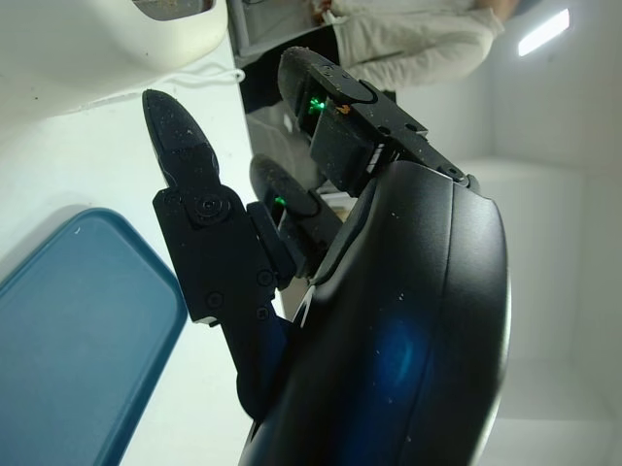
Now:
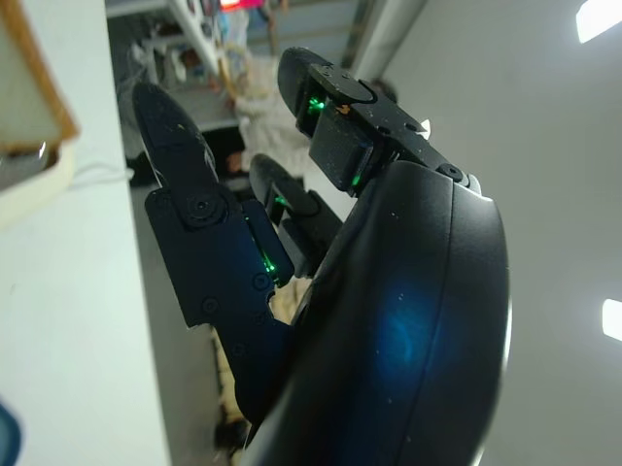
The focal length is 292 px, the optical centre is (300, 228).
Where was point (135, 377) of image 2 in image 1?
hidden
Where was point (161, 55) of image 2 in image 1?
out of view
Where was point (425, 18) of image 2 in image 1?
out of view
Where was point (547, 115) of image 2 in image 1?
out of view
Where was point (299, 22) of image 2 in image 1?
out of view
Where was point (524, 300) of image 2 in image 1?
out of view
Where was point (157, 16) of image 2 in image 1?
out of view
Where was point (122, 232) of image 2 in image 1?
[238, 138]
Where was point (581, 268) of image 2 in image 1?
out of view
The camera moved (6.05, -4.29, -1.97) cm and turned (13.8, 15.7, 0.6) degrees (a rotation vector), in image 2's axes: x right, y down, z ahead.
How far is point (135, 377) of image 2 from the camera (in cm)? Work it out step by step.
Match in image 1: hidden, so can't triangulate
Depth by eye ≈ 50.5 cm
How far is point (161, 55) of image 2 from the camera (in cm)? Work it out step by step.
Match in image 1: out of view, so can't triangulate
Depth by eye ≈ 262.7 cm
